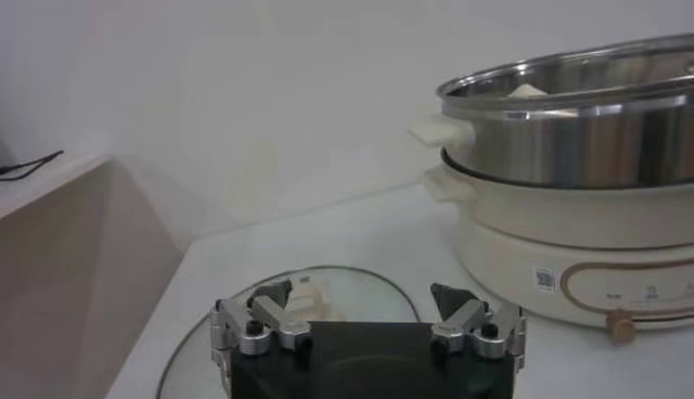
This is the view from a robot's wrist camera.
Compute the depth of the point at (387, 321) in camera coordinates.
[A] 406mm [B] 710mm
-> [A] 406mm
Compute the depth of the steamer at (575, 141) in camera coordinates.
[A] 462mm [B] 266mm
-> [B] 266mm
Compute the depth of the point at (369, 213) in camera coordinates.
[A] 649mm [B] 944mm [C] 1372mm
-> [A] 649mm
